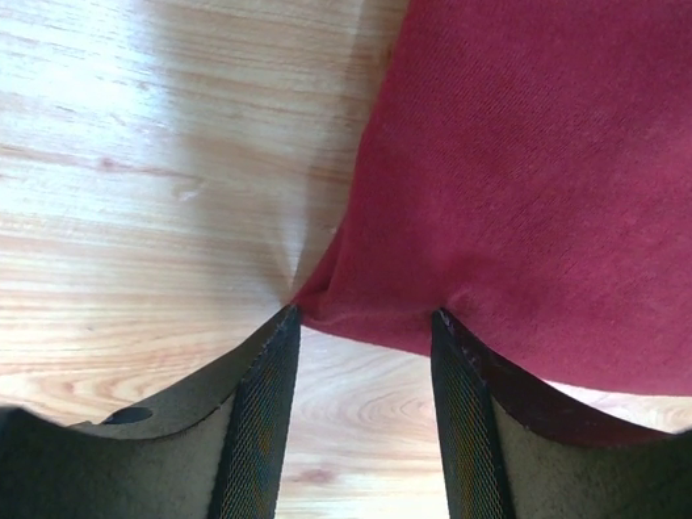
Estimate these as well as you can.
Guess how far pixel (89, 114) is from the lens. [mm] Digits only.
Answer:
109
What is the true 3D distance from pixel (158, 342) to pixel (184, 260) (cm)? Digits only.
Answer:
3.3
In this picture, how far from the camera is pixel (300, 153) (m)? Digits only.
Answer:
0.122
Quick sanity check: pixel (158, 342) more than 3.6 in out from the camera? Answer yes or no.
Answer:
Yes.
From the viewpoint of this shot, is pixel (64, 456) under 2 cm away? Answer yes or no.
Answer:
No.
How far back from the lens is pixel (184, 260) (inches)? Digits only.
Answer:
5.4
